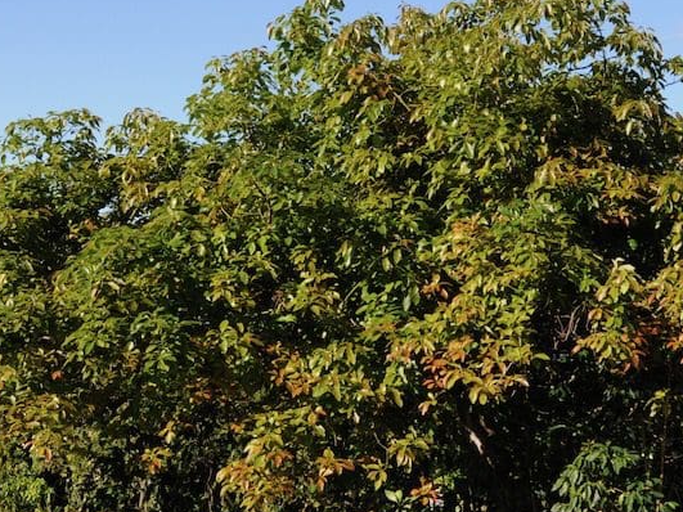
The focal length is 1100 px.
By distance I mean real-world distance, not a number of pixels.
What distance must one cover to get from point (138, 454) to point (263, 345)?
2872 millimetres

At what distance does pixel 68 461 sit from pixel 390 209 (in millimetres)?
3695

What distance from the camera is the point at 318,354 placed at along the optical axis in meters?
7.96

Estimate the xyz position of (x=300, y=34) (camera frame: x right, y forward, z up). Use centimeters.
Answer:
(-35, 975, 193)

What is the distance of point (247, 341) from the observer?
8.10m

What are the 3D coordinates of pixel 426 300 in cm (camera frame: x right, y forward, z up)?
(66, 854, -35)

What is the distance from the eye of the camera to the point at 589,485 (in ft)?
27.5

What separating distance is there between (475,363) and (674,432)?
2501 millimetres

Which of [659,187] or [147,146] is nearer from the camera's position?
[659,187]

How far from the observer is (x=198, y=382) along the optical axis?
28.8ft

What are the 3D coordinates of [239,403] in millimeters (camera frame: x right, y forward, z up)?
(-841, 9284, -1234)

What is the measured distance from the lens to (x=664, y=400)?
8510 millimetres

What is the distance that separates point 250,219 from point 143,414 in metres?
2.27

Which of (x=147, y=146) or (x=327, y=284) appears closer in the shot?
(x=327, y=284)

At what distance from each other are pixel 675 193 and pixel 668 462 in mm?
2424

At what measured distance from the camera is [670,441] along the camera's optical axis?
9.07 meters

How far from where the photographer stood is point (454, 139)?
27.8ft

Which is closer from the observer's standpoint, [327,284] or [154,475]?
[327,284]

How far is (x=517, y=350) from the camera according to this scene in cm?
743

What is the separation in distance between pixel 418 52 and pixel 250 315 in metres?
2.80

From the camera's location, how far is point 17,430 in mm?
8319
